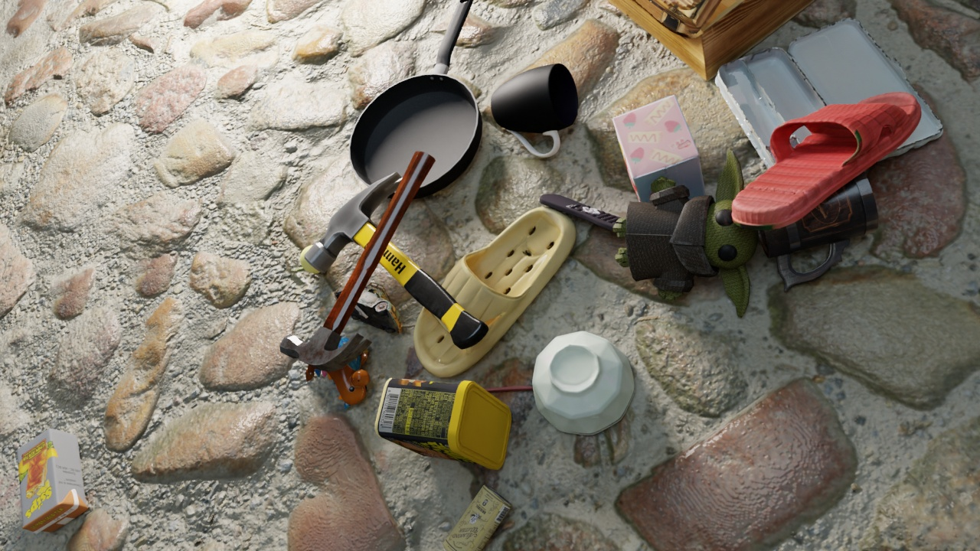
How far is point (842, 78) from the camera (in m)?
0.813
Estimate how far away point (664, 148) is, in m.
0.797
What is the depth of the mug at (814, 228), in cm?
75.3
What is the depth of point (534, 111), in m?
0.908
